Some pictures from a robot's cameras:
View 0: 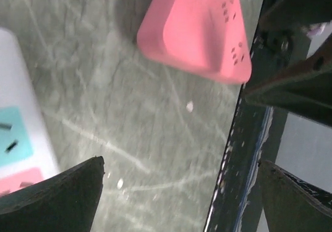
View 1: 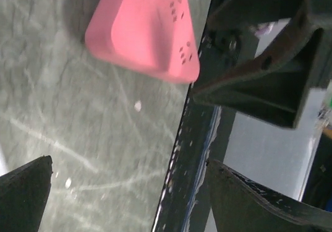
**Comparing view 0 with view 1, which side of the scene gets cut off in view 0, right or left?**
right

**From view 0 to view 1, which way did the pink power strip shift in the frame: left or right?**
left

